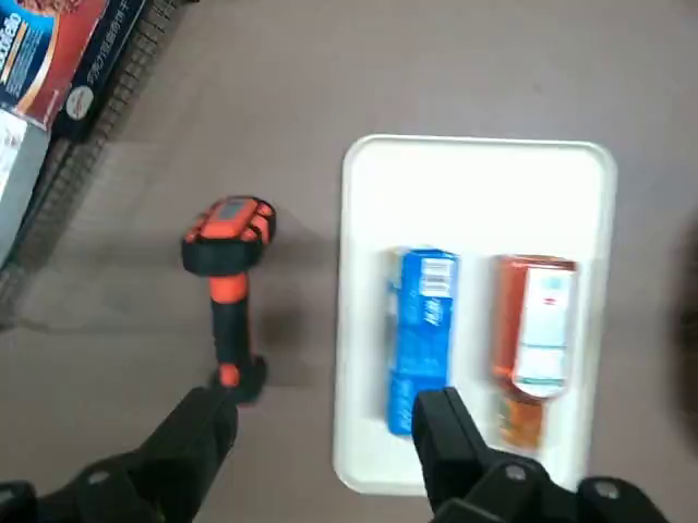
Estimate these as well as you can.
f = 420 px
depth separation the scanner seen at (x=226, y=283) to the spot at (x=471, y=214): 0.076 m
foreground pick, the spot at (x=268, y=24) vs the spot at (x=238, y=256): the spot at (x=238, y=256)
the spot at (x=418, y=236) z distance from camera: 0.425 m
